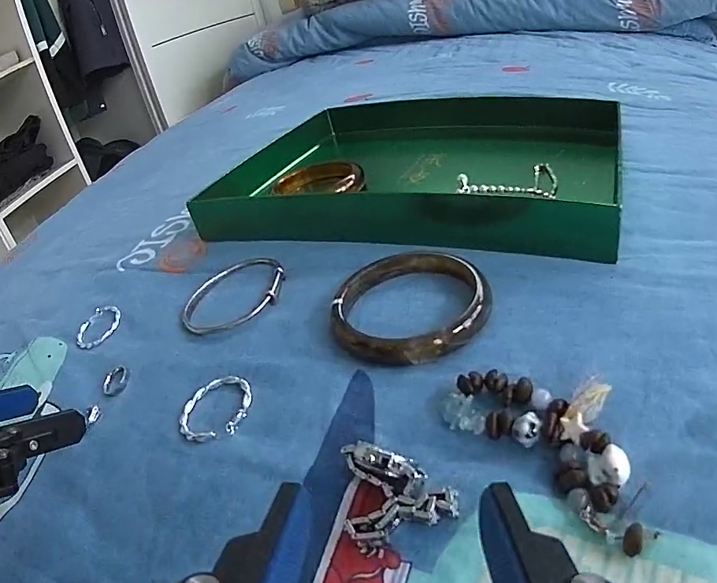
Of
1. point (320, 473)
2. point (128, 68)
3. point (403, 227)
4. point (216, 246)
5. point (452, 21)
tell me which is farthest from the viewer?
point (128, 68)

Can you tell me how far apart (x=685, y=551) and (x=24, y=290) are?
0.624 meters

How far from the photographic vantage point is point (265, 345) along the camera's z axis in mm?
244

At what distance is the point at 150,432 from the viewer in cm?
22.0

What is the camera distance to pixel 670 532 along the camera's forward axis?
115mm

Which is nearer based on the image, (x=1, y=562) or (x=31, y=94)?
(x=1, y=562)

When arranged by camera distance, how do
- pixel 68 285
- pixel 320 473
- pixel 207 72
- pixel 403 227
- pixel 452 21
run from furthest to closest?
1. pixel 207 72
2. pixel 452 21
3. pixel 68 285
4. pixel 403 227
5. pixel 320 473

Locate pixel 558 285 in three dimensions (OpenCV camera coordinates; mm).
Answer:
(97, -5, 224)

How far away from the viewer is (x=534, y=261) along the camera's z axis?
24.5 centimetres

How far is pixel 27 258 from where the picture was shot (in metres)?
0.589

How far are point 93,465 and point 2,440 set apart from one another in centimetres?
5.6

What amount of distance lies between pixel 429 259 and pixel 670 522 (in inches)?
6.78

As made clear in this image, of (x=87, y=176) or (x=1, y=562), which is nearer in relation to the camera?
(x=1, y=562)

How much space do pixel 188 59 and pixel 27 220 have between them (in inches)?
32.21

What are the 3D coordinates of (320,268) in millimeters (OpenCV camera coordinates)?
(-23, -14, 289)

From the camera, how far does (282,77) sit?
115.9 centimetres

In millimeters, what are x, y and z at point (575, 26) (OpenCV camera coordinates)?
(525, -700, 1012)

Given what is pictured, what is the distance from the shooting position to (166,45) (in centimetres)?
146.9

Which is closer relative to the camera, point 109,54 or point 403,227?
point 403,227

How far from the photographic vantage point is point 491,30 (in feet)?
3.644

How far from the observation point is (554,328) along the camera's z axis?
20.1 centimetres

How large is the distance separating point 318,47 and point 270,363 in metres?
1.345

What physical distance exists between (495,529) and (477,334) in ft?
0.388
